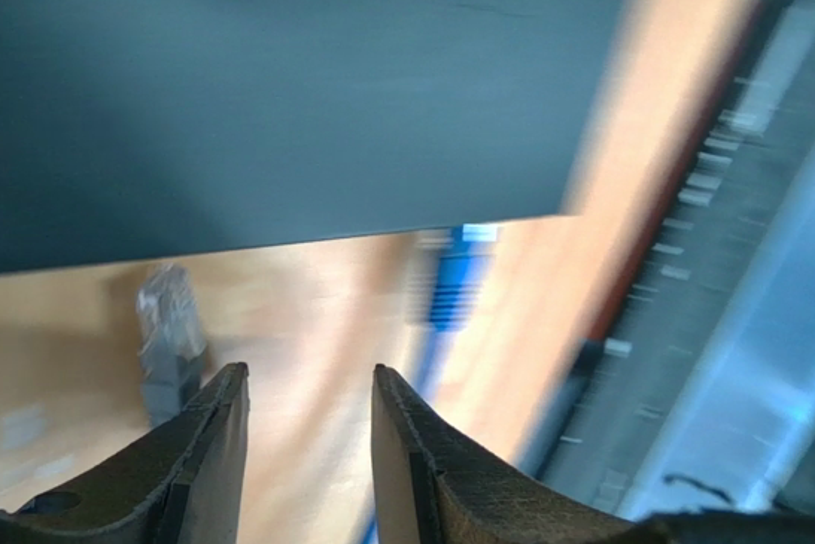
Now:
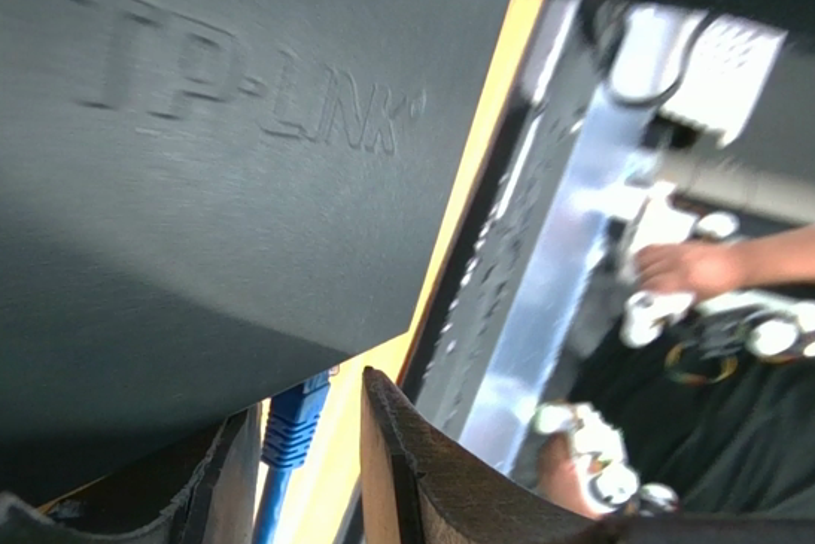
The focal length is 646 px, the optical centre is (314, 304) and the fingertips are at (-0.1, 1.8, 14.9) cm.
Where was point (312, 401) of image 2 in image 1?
[460, 260]
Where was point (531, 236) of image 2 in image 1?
[800, 158]
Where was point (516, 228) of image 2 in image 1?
[776, 147]
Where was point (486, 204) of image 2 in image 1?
[719, 111]
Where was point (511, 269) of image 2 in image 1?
[778, 198]
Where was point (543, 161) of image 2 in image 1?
out of view
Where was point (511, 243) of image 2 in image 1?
[772, 166]
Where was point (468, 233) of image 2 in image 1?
[702, 147]
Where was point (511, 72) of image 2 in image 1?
out of view
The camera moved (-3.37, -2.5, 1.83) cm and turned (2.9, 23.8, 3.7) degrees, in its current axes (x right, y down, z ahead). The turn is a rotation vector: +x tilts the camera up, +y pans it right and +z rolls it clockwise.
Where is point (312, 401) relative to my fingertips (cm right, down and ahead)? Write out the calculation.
Match in image 1: (460, 260)
Lens distortion: small
Corrected for the turn = (460, 260) rotated by (-2.9, -23.8, -3.7) degrees = (186, 293)
Parallax in x = 186 - 312 = -126 px
Pixels from centre = 186 - 314 = -128 px
Depth = (focal length · move right - pixels from centre · move ahead) / parallax = (646 · (-3.37) - (-128) · 1.83) / (-126) = (-2177.02 - (-234.24)) / (-126) = -1942.78 / (-126) = 15.4 cm
Right of the camera = (x - centre x) · depth / focal length = (312 - 314) · 15.4 / 646 = 0.0 cm
Down from the camera = (y - centre y) · depth / focal length = (401 - 304) · 15.4 / 646 = 2.3 cm
Offset = (right, down, depth) - fingertips = (0.0, 2.3, 15.4) - (-0.1, 1.8, 14.9) = (0.1, 0.5, 0.5) cm
Would the fingertips close on that exact spot? yes
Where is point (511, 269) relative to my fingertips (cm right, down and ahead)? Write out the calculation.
Match in image 1: (778, 198)
Lens distortion: small
Corrected for the turn = (778, 198) rotated by (-2.9, -23.8, -3.7) degrees = (443, 230)
Parallax in x = 443 - 511 = -68 px
Pixels from centre = 443 - 314 = 129 px
Depth = (focal length · move right - pixels from centre · move ahead) / parallax = (646 · (-3.37) - 129 · 1.83) / (-68) = (-2177.02 - 236.07) / (-68) = -2413.09 / (-68) = 35.5 cm
Right of the camera = (x - centre x) · depth / focal length = (511 - 314) · 35.5 / 646 = 10.8 cm
Down from the camera = (y - centre y) · depth / focal length = (269 - 304) · 35.5 / 646 = -1.9 cm
Offset = (right, down, depth) - fingertips = (10.8, -1.9, 35.5) - (-0.1, 1.8, 14.9) = (10.9, -3.7, 20.6) cm
Would the fingertips close on that exact spot? no
